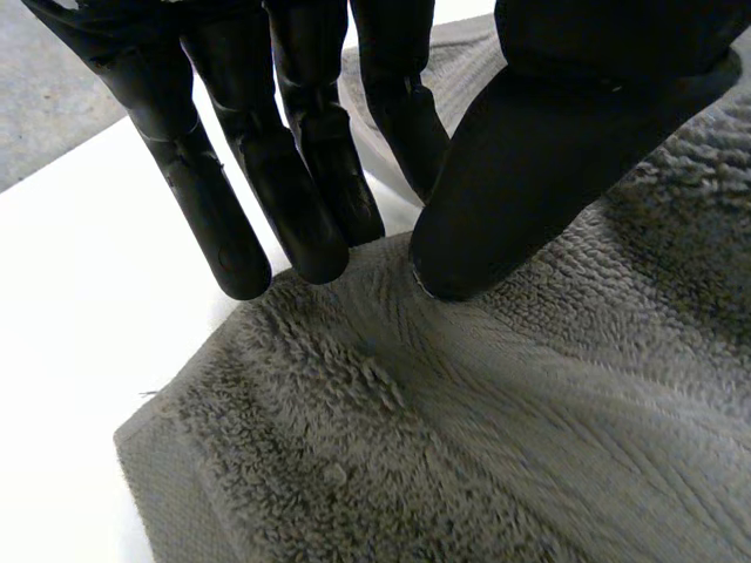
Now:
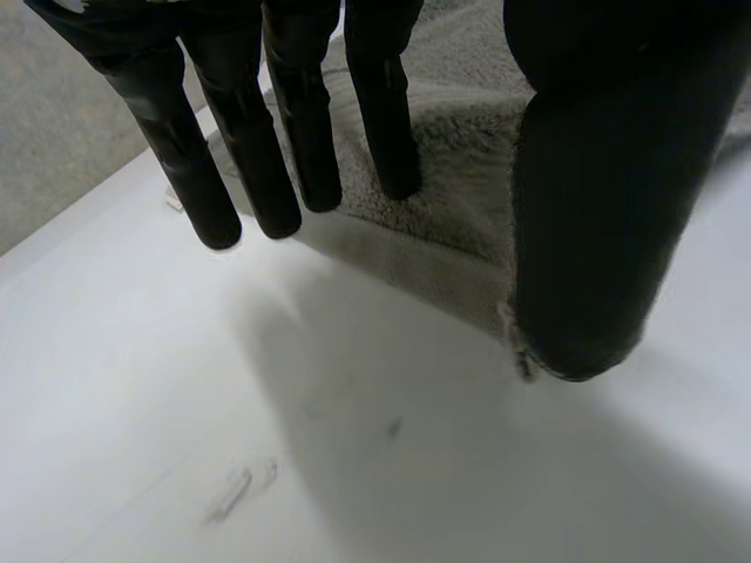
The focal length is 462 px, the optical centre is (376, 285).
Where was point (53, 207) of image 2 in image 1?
out of view
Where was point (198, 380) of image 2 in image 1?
out of view
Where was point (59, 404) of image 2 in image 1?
out of view
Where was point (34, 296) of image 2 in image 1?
out of view
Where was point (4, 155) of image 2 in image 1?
out of view
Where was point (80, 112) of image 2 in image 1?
out of view
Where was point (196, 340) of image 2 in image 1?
out of view
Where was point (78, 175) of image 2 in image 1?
out of view
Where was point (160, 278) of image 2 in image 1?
out of view
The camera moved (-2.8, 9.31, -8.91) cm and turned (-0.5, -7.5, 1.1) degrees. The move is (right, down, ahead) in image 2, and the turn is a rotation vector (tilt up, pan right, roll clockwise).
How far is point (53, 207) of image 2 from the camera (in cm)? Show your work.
Same point in image 1: out of view, so can't triangulate
Estimated depth ≈ 56.5 cm
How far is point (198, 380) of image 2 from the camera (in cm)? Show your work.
Same point in image 1: out of view, so can't triangulate
Estimated depth ≈ 18.2 cm
